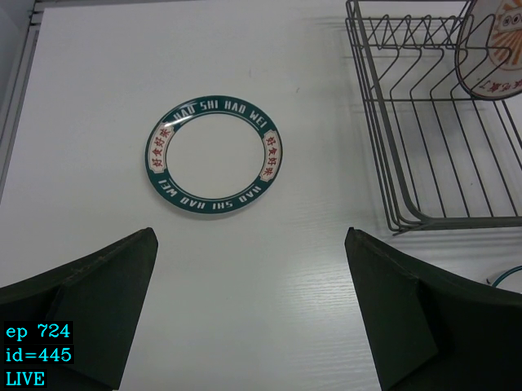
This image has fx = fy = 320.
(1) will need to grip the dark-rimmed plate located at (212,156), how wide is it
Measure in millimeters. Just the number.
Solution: 179
